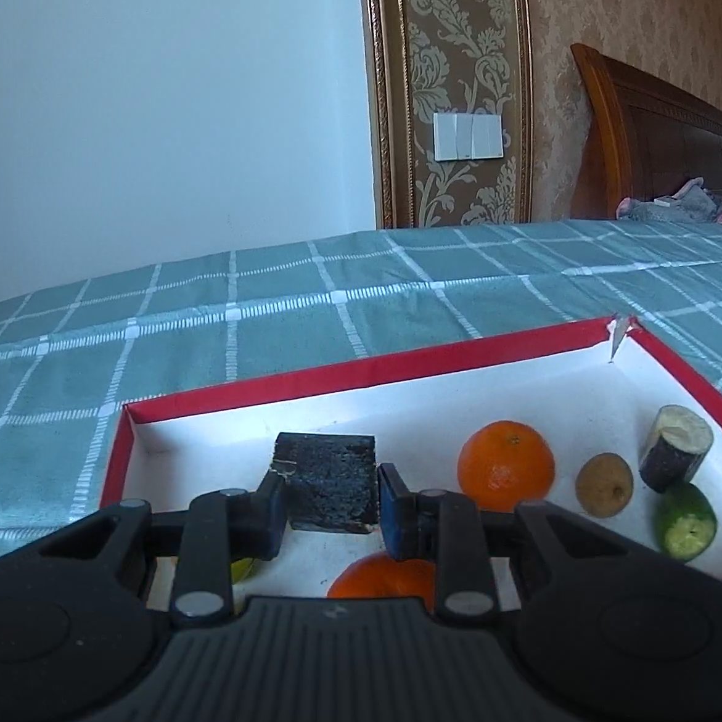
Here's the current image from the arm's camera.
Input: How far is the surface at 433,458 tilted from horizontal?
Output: 2 deg
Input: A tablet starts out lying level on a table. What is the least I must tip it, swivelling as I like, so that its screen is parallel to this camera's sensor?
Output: 57 deg
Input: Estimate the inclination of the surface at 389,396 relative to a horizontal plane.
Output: 71 deg
